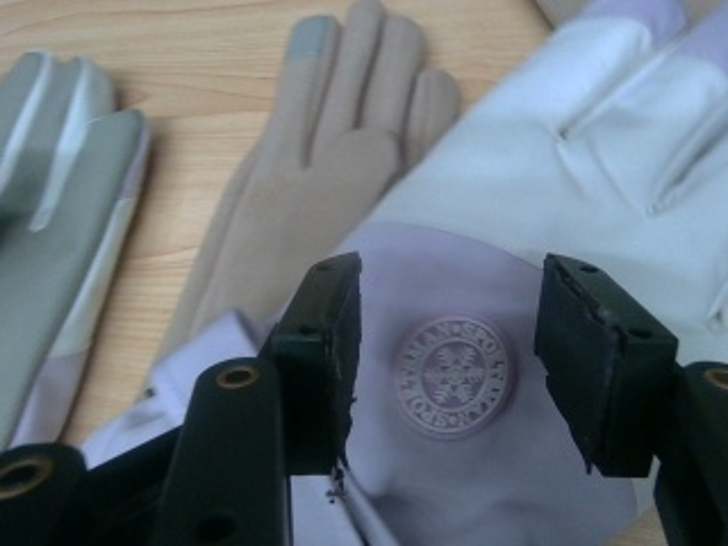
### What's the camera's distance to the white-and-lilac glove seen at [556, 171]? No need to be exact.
~119 millimeters

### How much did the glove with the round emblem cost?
I can't tell its price from the photo.

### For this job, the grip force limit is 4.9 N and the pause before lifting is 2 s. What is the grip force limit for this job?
4.9 N

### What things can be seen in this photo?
Gloves, a wood-grain surface and black gripper jaws

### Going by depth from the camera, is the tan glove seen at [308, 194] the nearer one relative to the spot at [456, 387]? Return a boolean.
false

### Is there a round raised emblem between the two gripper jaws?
Yes, a round raised emblem is visible between the jaws.

